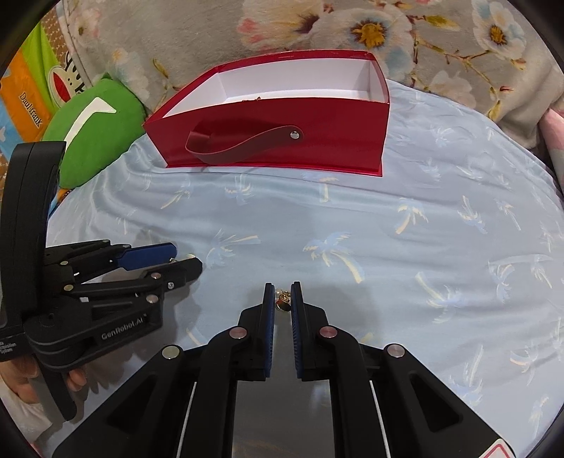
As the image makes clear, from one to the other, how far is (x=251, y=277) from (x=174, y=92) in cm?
54.6

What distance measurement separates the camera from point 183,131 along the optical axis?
0.246 metres

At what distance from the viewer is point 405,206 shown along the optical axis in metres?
0.195

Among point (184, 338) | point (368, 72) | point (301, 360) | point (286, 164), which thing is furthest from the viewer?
point (368, 72)

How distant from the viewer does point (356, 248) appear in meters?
0.173

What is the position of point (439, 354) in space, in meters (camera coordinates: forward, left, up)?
(0.106, -0.107, -0.081)

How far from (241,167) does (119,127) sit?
1.472 feet

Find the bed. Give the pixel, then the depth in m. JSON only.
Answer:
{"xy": [405, 247], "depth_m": 0.167}

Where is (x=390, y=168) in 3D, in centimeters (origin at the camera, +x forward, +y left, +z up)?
(23.5, -13.0, 8.3)

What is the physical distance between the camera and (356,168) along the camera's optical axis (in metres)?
0.237

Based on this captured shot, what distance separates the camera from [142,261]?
15.8 cm

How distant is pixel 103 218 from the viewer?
10.14 inches

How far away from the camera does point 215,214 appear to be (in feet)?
0.723

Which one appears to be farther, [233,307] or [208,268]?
[208,268]

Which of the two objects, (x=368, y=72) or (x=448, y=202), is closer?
(x=448, y=202)

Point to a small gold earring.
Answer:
(282, 302)

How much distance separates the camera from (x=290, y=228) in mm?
195

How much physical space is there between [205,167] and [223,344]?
0.882ft

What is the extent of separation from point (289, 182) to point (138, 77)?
21.50 inches
